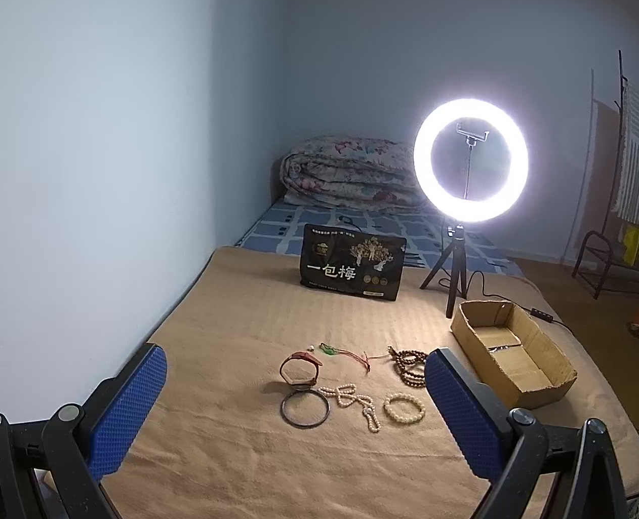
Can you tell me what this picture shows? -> Two gripper fingers with blue pads reach over a bed with a tan cover, where bracelets and other jewelry, a black package, an open cardboard box and a glowing ring light on a tripod are set out in front of a folded floral quilt.
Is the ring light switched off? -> No, it's lit.
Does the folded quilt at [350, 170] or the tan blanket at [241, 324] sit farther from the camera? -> the folded quilt
